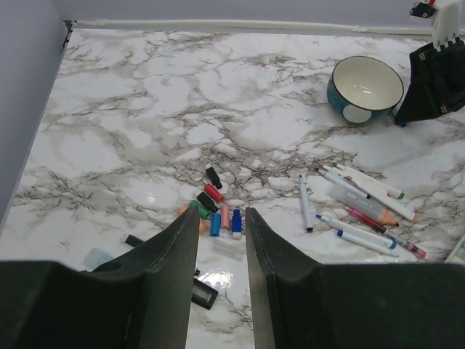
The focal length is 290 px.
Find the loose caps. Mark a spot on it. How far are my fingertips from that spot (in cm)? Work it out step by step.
Where the fingertips would meet: pixel (222, 213), depth ≈ 14.9 cm
Loose caps: pixel (211, 192), depth ≈ 40.5 cm
Forward = object depth − fingertip depth = 40.5 − 14.9 = 25.6 cm
Right of the fingertips ≈ -2.7 cm
Down from the fingertips ≈ 0.2 cm
Total distance = √(forward² + right² + down²) = √(25.6² + (-2.7)² + 0.2²) = 25.7 cm
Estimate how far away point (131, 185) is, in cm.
41.5
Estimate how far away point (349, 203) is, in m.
0.406
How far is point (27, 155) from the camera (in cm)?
44.6
